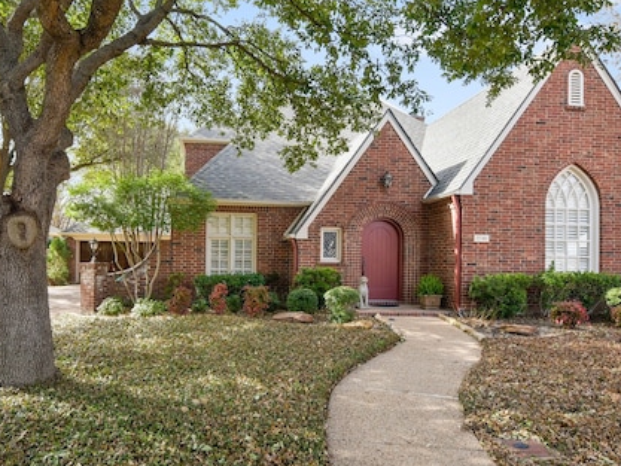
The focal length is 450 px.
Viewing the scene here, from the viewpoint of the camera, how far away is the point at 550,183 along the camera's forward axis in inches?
490

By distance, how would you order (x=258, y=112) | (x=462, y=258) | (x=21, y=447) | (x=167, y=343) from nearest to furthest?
(x=21, y=447) < (x=167, y=343) < (x=258, y=112) < (x=462, y=258)

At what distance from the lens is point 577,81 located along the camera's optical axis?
12.3 metres

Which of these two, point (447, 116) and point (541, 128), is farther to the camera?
point (447, 116)

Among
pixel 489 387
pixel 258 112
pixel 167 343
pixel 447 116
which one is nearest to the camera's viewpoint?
pixel 489 387

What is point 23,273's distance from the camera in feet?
16.6

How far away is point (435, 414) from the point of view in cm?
527

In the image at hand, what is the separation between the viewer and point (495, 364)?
23.9 feet

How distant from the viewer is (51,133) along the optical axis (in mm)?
5119

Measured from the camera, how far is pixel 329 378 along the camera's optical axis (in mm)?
6128

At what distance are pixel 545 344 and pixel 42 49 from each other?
9430mm

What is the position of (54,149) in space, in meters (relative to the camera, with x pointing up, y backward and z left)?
(1.06, -5.36, 3.26)

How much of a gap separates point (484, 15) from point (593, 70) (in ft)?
30.1

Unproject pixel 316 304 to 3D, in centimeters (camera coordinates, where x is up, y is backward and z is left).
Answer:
(-174, -1106, -10)

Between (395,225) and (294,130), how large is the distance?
191 inches

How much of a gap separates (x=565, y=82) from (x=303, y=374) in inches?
425

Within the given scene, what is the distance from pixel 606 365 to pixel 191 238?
31.7ft

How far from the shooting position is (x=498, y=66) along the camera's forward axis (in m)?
6.21

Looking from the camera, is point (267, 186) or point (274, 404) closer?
point (274, 404)

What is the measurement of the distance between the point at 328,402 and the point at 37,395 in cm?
332

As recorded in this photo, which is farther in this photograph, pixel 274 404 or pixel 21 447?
pixel 274 404

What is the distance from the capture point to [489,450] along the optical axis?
441cm

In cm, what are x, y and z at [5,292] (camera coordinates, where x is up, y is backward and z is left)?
(-71, -503, 365)
